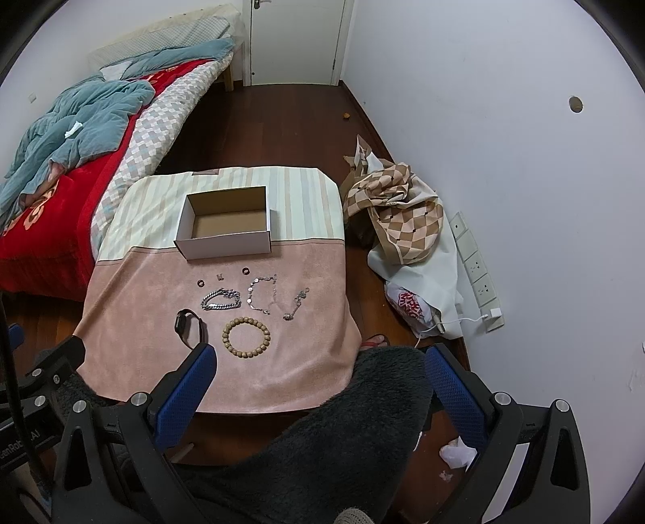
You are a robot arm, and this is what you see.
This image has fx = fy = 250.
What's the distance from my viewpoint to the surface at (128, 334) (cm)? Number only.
36.2

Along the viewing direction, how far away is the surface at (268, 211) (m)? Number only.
0.440

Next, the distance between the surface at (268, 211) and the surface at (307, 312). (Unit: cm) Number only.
19.8

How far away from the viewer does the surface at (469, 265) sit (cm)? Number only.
77.8

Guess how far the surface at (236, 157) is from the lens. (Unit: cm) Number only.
127.3

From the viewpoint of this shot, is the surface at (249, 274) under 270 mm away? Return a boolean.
false

